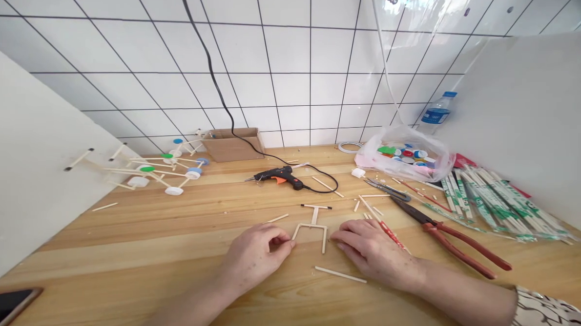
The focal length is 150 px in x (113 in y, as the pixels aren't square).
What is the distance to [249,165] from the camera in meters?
0.505

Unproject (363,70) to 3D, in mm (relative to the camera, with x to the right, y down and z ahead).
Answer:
(189, -321, 389)

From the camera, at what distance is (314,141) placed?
567 mm

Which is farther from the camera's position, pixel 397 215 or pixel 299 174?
pixel 299 174

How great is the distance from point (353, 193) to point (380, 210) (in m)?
0.074

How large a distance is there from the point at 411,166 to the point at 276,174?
35.5cm

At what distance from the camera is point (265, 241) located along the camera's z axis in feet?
0.714

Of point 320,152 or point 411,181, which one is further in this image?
point 320,152

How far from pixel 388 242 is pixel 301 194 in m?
0.210

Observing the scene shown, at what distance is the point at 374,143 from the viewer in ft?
1.334

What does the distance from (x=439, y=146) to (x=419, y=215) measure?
0.243 metres

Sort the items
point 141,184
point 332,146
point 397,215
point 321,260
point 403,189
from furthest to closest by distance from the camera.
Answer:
point 332,146
point 141,184
point 403,189
point 397,215
point 321,260

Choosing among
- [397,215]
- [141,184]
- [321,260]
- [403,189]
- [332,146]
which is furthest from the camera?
[332,146]

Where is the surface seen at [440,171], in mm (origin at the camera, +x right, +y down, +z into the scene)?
(382, 30, 337)

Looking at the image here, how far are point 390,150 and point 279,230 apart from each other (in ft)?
1.457

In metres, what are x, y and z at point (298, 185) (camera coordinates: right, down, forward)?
(0.019, 0.071, 0.366)

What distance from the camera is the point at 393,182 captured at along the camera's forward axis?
0.364 meters

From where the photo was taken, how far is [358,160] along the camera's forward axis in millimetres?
430

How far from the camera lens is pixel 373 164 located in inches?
15.74

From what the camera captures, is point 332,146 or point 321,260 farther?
point 332,146

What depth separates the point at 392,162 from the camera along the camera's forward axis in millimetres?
376

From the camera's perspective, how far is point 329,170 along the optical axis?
0.428 meters

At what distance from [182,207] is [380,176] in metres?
0.483
